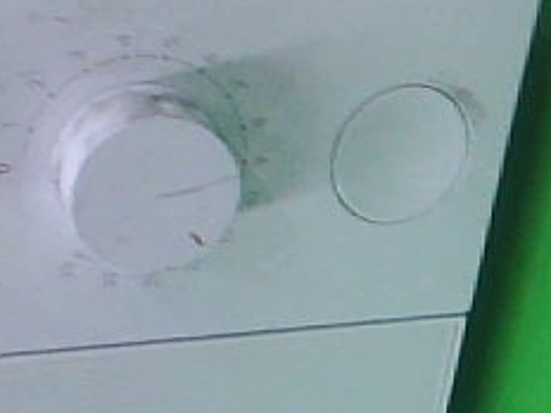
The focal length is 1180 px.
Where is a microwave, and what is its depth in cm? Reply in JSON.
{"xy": [41, 160], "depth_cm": 24.6}
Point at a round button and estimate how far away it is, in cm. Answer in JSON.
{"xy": [400, 150], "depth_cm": 27.7}
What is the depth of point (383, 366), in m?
0.310
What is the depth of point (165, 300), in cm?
27.5
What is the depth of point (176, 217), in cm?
24.6
